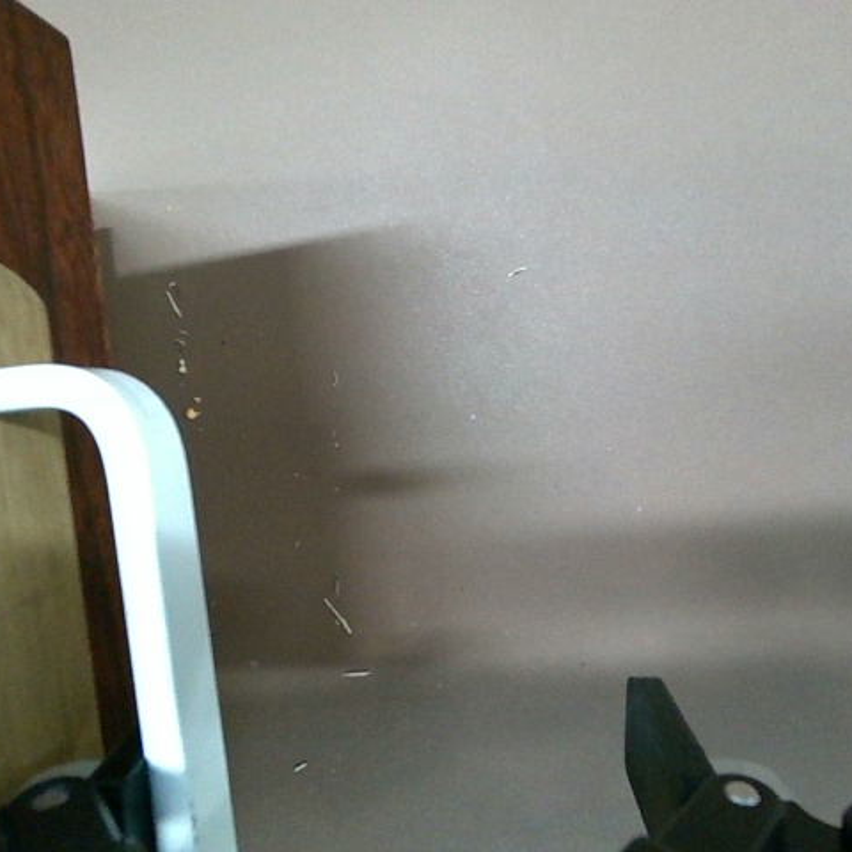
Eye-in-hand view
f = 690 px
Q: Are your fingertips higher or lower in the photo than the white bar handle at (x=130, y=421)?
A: lower
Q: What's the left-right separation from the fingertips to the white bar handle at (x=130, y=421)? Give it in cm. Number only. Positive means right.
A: -4.5
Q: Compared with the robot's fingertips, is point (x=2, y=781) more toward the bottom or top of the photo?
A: bottom
